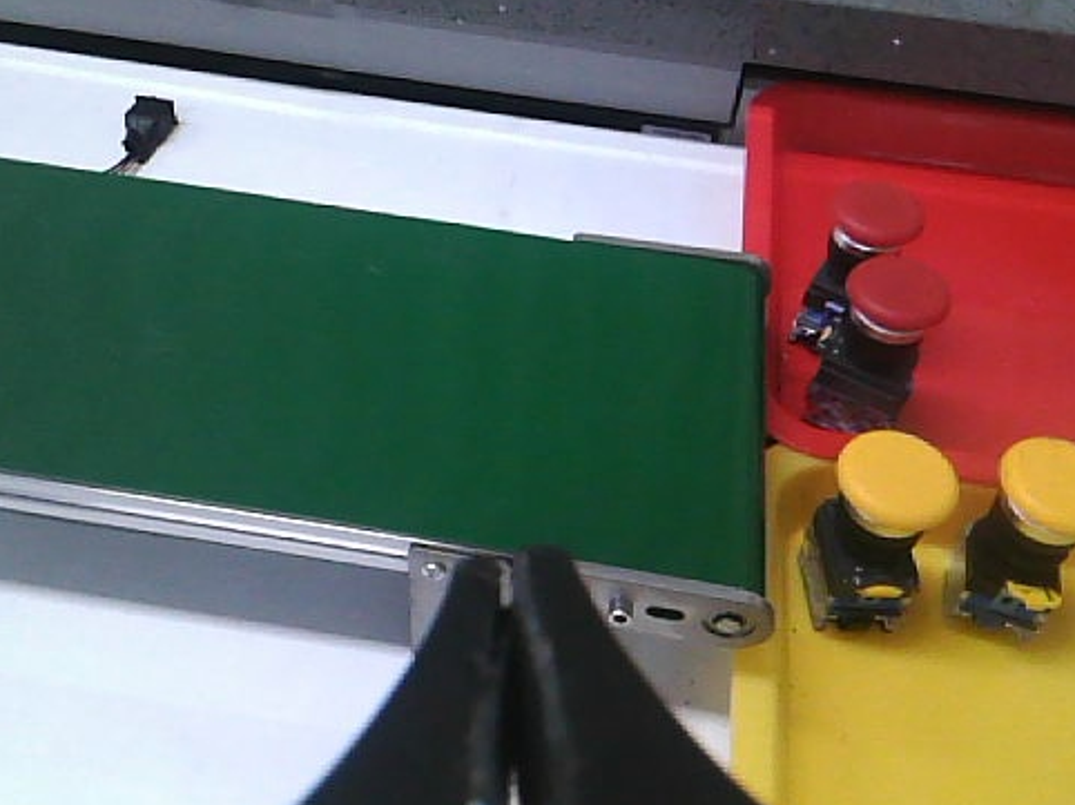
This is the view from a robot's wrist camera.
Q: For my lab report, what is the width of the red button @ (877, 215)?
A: 1.4 in
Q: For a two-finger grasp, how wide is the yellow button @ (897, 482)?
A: 1.4 in
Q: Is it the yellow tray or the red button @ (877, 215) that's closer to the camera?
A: The yellow tray
